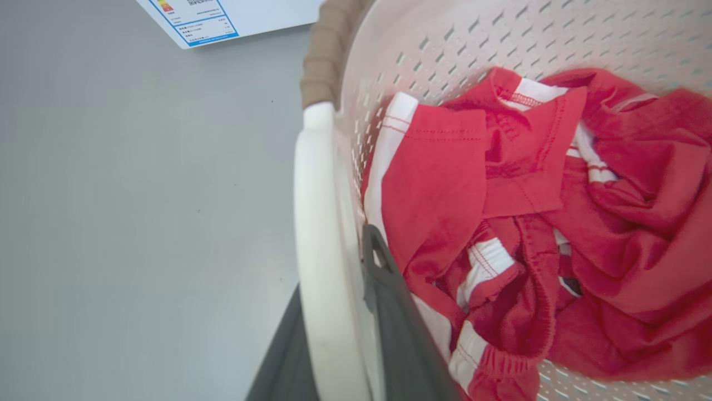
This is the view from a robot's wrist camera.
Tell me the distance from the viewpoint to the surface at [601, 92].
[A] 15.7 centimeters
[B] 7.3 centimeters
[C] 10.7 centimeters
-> A
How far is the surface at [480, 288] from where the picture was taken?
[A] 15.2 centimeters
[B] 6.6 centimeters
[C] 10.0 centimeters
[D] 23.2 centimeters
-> A
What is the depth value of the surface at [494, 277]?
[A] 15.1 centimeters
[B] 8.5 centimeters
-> A
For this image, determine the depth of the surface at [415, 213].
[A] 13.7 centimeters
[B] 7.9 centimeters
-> A
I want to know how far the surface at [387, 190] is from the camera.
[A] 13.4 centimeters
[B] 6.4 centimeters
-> A
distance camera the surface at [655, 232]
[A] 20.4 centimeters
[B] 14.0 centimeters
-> B
